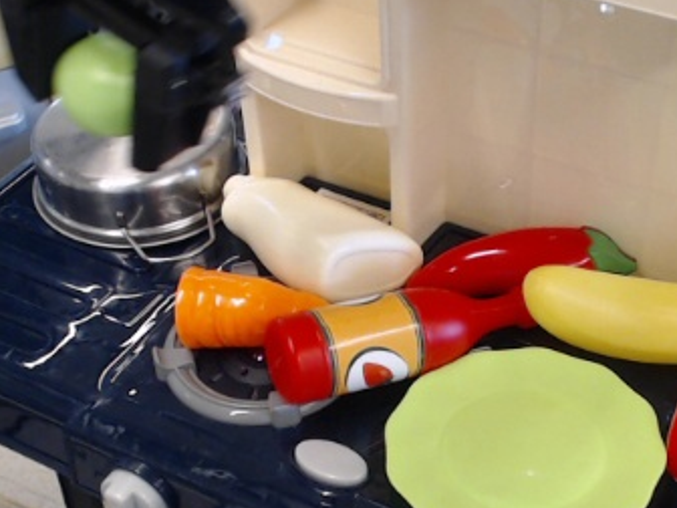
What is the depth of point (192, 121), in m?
0.408
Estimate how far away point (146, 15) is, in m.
0.379
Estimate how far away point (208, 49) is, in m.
0.372
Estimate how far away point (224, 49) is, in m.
0.362
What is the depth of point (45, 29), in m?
0.397
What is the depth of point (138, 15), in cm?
37.8
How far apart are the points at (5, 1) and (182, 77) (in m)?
0.068
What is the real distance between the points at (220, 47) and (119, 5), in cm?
4.2
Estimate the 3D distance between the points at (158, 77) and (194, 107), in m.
0.036
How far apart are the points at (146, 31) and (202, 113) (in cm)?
3.7
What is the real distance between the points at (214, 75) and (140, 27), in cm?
2.9
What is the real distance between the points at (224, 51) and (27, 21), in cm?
7.3
